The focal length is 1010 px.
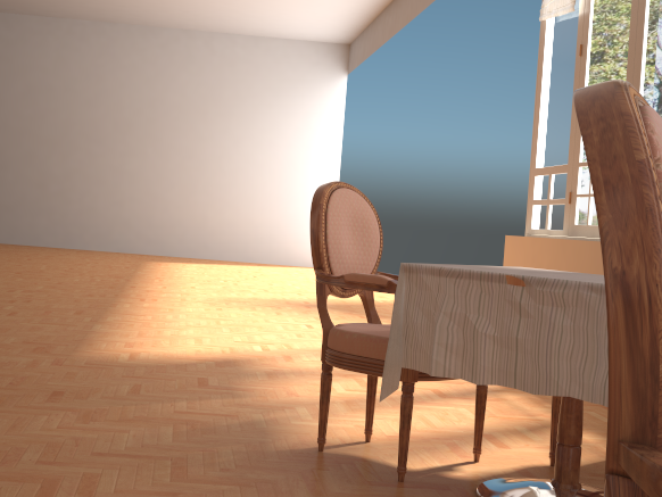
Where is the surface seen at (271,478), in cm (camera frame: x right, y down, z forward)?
(-18, 69, 306)

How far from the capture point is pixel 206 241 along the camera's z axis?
17598 mm

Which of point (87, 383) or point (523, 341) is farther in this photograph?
point (87, 383)

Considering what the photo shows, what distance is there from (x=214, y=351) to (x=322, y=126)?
12404 millimetres

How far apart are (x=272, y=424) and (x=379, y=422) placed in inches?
19.0

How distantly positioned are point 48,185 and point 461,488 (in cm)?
1508

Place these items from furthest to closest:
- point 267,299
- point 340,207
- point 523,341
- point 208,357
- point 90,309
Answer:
point 267,299 → point 90,309 → point 208,357 → point 340,207 → point 523,341

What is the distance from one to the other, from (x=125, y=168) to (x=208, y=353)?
40.0ft

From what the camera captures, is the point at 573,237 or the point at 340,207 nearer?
the point at 340,207

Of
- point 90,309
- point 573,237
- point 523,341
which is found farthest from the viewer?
point 90,309

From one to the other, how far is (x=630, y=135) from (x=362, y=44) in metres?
16.0

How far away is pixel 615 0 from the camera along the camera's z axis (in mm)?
6413

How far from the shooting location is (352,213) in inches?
142

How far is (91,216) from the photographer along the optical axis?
17294mm

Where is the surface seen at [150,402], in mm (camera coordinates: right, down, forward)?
(-730, 621, 4073)

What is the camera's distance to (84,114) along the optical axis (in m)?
17.2

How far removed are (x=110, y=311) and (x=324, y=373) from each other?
4326 millimetres

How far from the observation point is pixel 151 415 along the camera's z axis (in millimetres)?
3807

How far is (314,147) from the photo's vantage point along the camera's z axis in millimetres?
17814

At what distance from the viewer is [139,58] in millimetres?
17322

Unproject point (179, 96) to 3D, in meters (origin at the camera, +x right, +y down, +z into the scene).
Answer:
(-2.66, -2.67, 17.44)

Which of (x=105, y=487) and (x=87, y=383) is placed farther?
(x=87, y=383)

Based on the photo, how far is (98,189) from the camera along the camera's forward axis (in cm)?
1730
